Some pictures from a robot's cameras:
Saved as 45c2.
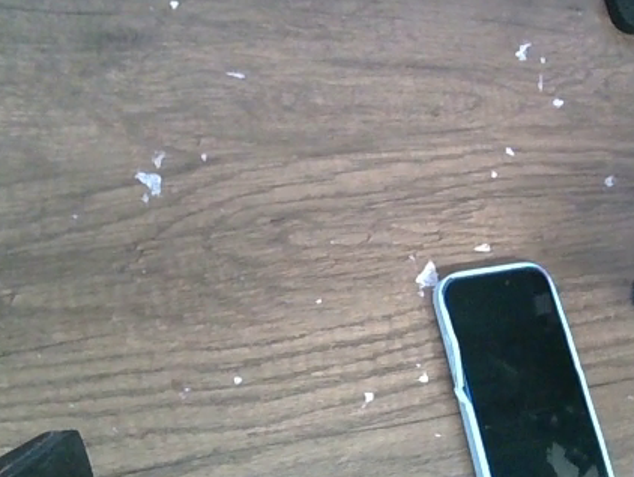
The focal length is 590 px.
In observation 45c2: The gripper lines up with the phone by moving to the right.
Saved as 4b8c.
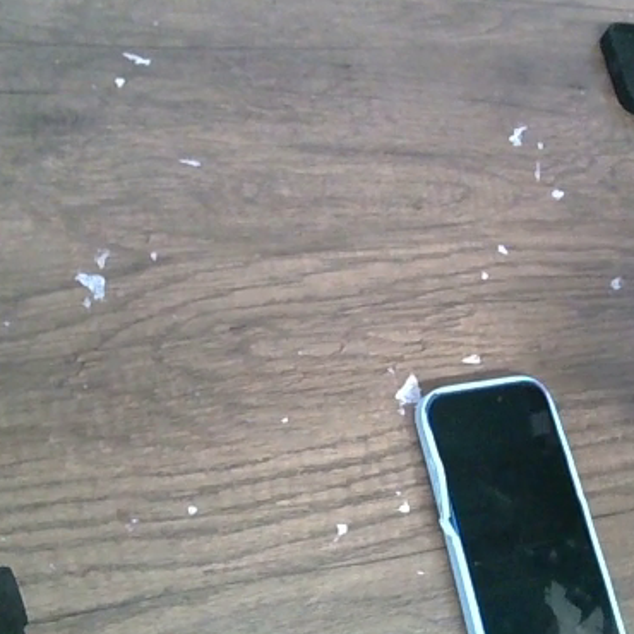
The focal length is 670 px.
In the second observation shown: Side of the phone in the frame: right.
